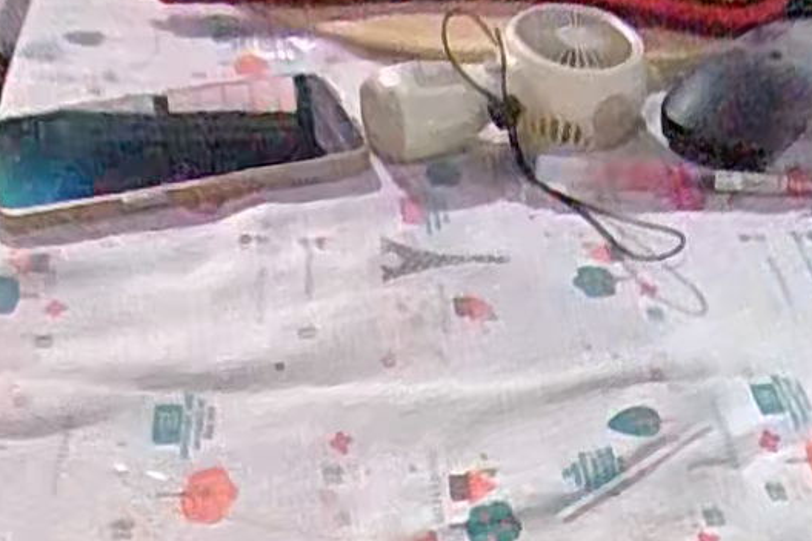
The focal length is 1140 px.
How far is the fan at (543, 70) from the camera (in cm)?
51.0
